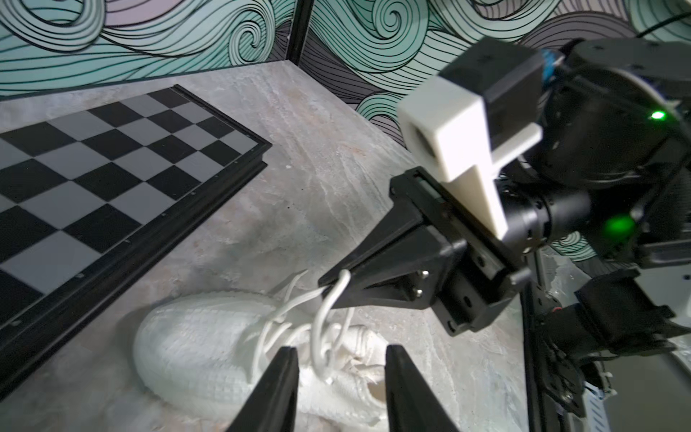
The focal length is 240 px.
Query: If sunlight bounced off a mirror at the shoe seen at [209, 339] and landed on the green glow seen at [620, 225], which way in the frame would the reflected light travel, left or right? Format: JSON
Result: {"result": "right"}
Query: Does nudging the shoe seen at [209, 339] on its right side, as the camera sees it, move it closer or farther, relative to the green glow seen at [620, 225]? Format: JSON
Result: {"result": "farther"}
Query: Using top-left origin pixel coordinates, which of the green glow seen at [620, 225] or the shoe seen at [209, 339] has the maximum vertical coordinate? Format: JSON
Result: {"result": "the shoe"}
